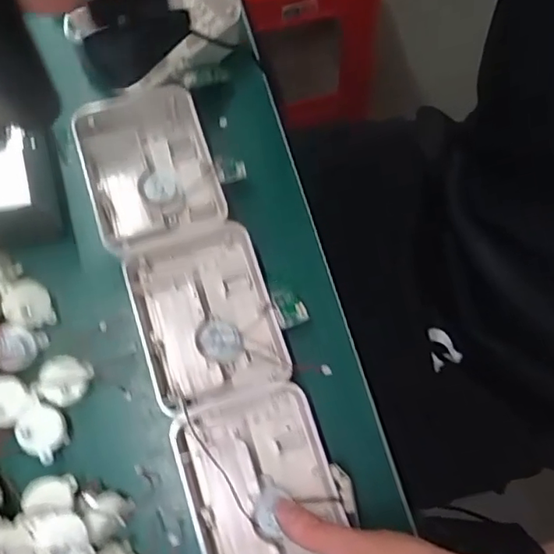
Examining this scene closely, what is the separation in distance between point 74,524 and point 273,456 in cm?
14.5

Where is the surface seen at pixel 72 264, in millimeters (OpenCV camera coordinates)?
(-164, -10, 442)

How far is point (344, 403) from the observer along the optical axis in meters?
0.482

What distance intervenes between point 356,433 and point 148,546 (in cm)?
18.3

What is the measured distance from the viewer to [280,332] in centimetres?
40.6

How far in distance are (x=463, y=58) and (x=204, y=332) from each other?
84.8cm

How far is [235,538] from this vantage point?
0.410 m

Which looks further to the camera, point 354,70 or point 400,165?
point 354,70

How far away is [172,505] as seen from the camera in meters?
0.406

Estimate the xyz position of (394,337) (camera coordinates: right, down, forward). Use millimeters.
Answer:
(113, 58, 531)

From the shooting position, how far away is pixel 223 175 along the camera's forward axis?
1.409ft

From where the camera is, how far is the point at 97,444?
1.363ft

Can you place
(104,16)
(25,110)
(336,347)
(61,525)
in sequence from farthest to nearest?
(336,347) → (61,525) → (25,110) → (104,16)

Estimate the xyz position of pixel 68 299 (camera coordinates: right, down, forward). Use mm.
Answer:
(-165, 18, 436)

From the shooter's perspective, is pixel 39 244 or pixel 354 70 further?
pixel 354 70

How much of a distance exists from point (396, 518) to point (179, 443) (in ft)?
0.553

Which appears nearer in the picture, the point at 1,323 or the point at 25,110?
the point at 25,110

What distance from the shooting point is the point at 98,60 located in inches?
11.55

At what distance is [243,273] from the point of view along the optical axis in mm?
453

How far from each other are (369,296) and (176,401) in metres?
0.226

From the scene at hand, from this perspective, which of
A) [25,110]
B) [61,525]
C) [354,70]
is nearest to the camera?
[25,110]

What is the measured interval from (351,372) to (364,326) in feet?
0.171

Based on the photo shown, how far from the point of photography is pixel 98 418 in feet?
1.373
